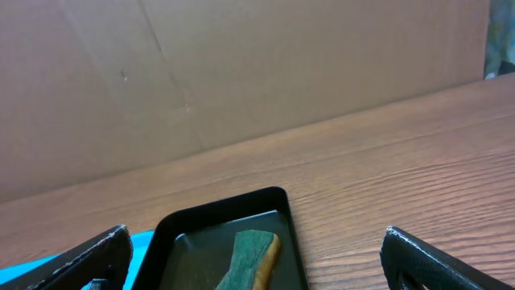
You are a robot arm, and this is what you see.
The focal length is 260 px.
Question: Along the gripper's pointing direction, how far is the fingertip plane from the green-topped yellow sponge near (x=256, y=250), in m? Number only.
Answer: 0.144

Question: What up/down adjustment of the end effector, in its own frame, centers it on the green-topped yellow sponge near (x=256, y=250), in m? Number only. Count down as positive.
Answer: 0.157

